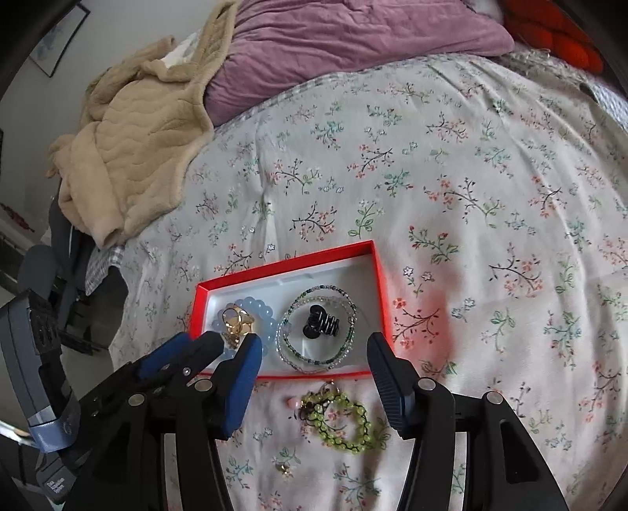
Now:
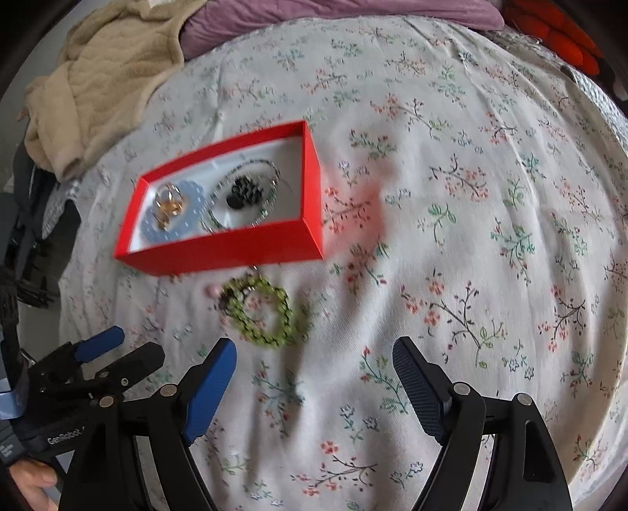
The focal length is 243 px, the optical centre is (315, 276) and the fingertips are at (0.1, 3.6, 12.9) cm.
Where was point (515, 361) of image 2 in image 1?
[556, 439]
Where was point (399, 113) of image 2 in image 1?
[454, 201]
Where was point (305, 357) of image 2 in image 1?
[383, 459]
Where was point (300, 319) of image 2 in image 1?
[378, 429]
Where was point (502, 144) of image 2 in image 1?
[551, 216]
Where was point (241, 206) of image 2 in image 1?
[317, 335]
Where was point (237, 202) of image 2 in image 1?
[314, 333]
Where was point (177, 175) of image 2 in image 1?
[240, 288]
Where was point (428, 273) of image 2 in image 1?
[489, 382]
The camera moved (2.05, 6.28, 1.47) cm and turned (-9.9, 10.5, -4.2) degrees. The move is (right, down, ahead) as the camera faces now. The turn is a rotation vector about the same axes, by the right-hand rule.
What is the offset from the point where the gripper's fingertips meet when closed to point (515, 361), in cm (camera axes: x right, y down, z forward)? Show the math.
Same point in image 1: (556, 439)
Lens distortion: too large to triangulate
Estimated depth ≈ 11.9 cm
Right of the camera ≈ 14.1 cm
Down from the camera ≈ 6.0 cm
From the fingertips = (right, down, depth) - fingertips = (14.1, 6.0, 11.9) - (0.1, 3.6, 12.9) = (14.0, 2.4, -1.0) cm
Would the fingertips close on that exact spot? no
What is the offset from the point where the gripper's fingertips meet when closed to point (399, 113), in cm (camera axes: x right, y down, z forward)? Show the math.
Same point in image 1: (454, 201)
Lens distortion: too large to triangulate
Estimated depth ≈ 19.3 cm
Right of the camera ≈ 8.5 cm
Down from the camera ≈ -16.4 cm
From the fingertips = (right, down, depth) - fingertips = (8.5, -16.4, 19.3) - (0.1, 3.6, 12.9) = (8.4, -20.0, 6.4) cm
Would the fingertips close on that exact spot? no
